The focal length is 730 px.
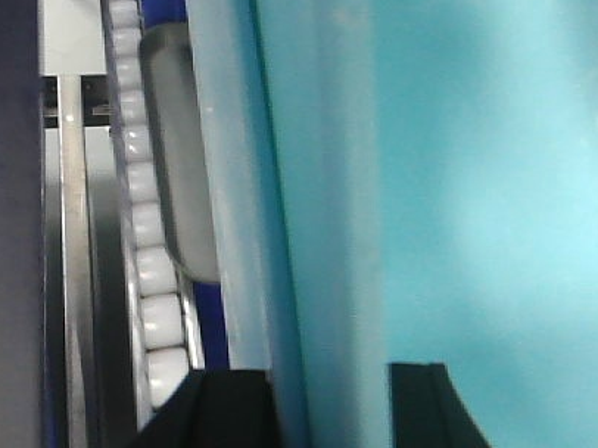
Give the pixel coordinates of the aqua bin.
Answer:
(557,177)

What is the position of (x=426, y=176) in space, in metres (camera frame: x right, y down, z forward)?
(0.039, -0.015, 0.221)

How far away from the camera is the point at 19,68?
472 mm

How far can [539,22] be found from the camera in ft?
0.73

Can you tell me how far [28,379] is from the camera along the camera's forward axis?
344mm

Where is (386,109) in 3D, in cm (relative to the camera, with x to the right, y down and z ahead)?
(2.7, -3.5, 22.4)

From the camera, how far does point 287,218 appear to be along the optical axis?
0.325ft

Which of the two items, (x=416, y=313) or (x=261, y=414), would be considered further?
(x=416, y=313)

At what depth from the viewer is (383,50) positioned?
22.0 cm

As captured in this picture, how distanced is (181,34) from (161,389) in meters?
0.26

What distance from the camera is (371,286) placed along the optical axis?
7.8cm

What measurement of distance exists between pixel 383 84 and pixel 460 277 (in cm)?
6.3

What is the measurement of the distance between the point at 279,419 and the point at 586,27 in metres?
0.18

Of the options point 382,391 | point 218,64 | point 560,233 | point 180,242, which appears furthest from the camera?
point 180,242

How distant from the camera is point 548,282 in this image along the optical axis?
217 mm

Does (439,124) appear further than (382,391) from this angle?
Yes

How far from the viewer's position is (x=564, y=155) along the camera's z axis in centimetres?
22.1

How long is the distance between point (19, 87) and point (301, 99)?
42.4cm
